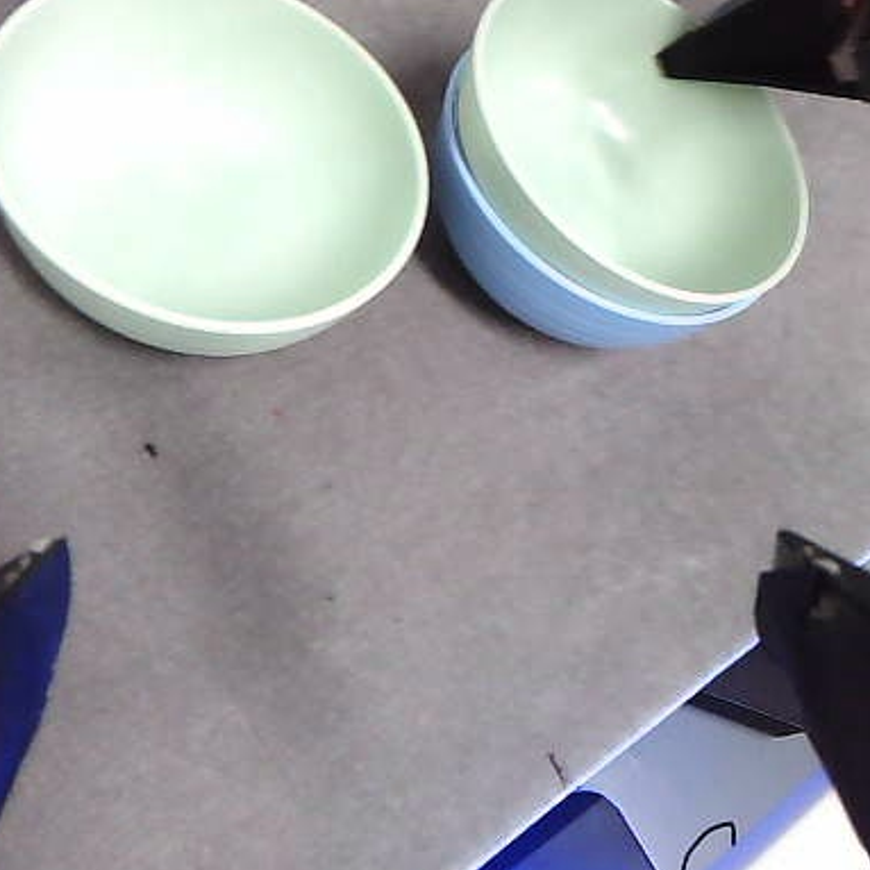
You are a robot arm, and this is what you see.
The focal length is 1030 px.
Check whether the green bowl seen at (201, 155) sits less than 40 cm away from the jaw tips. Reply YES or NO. YES
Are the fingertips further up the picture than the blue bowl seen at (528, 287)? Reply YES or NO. NO
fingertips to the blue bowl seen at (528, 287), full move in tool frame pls 3.6 cm to the right, 2.5 cm down, 21.5 cm forward
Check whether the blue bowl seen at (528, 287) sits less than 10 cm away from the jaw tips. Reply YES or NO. NO
